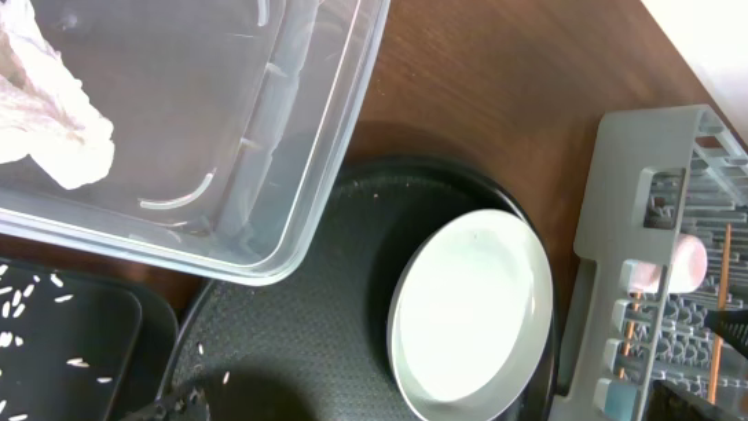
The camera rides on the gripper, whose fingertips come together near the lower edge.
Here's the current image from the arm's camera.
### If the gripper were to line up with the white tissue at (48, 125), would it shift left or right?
left

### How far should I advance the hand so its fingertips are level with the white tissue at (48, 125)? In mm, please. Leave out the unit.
96

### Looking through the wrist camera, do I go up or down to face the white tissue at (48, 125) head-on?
up

